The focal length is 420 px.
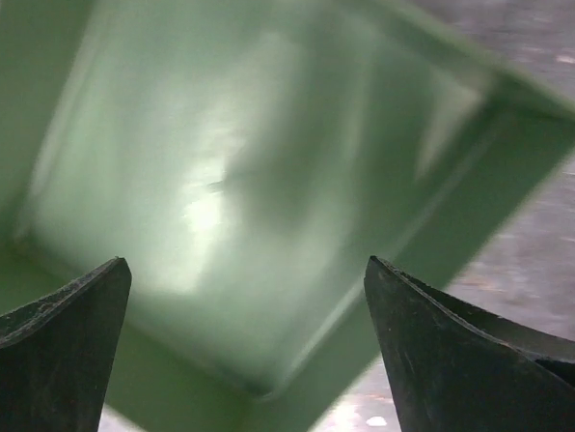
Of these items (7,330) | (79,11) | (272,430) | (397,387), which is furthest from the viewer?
(272,430)

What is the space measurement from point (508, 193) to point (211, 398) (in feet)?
0.570

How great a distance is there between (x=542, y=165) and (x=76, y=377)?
0.548 ft

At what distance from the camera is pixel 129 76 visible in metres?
0.194

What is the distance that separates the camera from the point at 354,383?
6.93 inches

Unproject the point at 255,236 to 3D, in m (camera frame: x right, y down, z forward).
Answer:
(-0.017, 0.010, 0.209)

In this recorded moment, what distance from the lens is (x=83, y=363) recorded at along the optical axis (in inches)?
4.11

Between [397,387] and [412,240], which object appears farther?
[412,240]

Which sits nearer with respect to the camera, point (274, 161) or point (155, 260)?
point (274, 161)

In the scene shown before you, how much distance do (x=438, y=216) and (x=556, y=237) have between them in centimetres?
5.1

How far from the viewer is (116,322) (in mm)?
133

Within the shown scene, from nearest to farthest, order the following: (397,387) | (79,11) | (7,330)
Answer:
(7,330), (397,387), (79,11)

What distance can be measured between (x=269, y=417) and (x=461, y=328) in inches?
6.54

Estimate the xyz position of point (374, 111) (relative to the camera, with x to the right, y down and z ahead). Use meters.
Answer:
(0.037, -0.045, 0.185)

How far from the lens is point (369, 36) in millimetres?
177

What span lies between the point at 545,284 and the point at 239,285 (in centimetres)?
14.3

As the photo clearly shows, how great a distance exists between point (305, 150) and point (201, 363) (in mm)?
133

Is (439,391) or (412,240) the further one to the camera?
(412,240)

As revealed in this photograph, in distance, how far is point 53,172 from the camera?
0.213 m

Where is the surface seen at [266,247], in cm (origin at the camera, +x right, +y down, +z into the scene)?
(-1.1, 1.6, 21.0)

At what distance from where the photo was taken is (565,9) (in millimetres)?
167

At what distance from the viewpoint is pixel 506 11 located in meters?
0.169

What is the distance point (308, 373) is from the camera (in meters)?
0.218
